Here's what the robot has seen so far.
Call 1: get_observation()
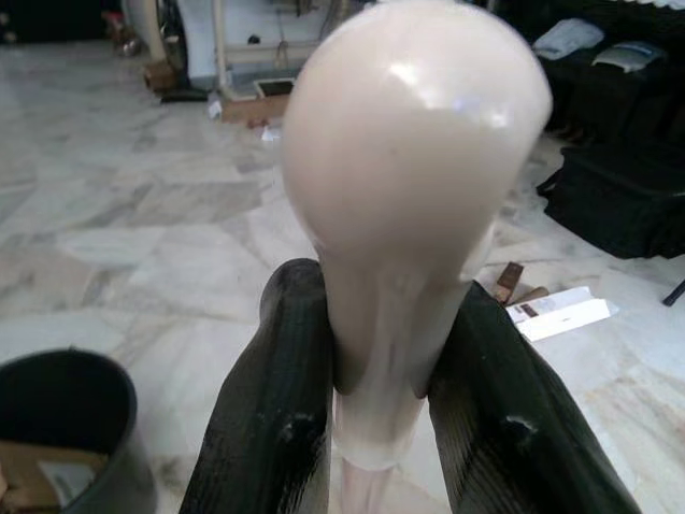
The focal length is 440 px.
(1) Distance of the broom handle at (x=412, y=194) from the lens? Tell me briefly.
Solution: Estimated at 0.063 metres.
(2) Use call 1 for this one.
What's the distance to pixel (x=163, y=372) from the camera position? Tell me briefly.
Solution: Close to 0.974 metres.
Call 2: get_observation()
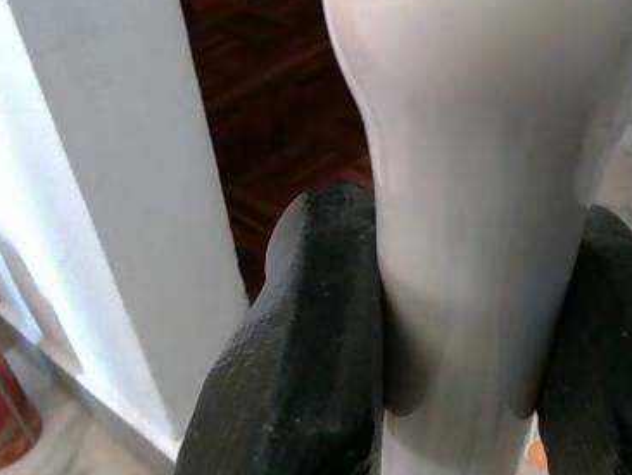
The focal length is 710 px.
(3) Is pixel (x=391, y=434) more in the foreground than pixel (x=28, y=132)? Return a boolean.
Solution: true
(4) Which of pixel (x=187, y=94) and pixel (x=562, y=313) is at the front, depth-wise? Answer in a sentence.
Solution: Pixel (x=562, y=313) is closer.
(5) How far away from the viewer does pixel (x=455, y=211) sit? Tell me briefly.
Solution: Around 0.062 metres.
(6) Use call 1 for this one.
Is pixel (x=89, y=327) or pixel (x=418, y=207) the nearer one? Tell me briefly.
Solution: Pixel (x=418, y=207), it seems.
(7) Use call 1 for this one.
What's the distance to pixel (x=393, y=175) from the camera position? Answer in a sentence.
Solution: It's 0.062 metres away.
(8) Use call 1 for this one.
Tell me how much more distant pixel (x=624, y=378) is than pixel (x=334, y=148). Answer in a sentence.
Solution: Depth difference is 0.944 metres.
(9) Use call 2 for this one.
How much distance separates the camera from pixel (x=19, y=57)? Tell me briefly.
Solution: Around 0.580 metres.
